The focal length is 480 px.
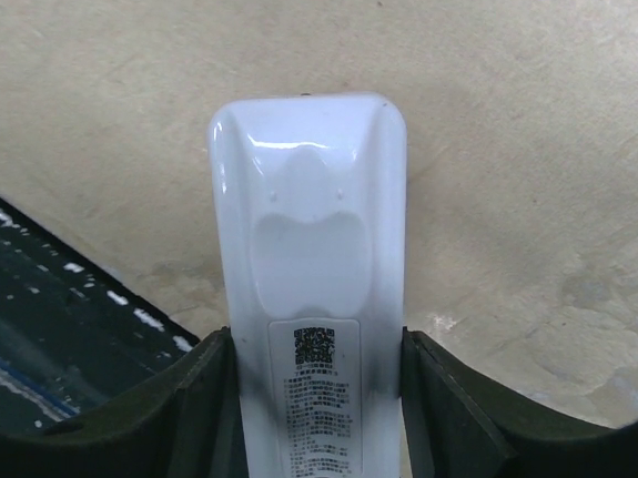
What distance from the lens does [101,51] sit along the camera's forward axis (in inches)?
6.42

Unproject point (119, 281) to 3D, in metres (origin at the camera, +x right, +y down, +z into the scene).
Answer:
(-0.078, 0.016, 0.188)

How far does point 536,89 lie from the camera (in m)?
0.144

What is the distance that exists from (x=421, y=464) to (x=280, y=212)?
0.216ft

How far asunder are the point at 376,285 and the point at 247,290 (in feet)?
0.107

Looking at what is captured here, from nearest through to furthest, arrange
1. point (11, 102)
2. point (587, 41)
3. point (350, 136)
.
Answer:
point (350, 136)
point (587, 41)
point (11, 102)

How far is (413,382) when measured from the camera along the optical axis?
0.114 metres

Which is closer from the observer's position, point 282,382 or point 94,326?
point 282,382

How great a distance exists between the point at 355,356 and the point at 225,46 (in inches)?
4.15

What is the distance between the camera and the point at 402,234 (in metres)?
0.124

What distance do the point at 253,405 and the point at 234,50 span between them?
10.9 cm

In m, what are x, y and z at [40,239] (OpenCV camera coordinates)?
(-0.107, 0.000, 0.186)

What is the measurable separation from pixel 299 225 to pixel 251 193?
0.014 metres

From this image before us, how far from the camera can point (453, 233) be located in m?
0.161

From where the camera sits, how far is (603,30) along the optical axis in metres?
0.137

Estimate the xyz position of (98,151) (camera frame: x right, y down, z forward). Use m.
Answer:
(-0.079, -0.031, 0.174)

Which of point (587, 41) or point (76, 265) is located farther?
point (76, 265)

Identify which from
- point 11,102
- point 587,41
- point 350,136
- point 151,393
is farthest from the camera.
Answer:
point 11,102

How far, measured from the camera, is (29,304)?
194 mm

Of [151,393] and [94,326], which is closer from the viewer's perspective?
[151,393]

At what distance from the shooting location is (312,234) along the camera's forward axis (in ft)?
0.385

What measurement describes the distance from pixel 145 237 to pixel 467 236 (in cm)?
11.6

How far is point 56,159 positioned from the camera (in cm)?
17.7
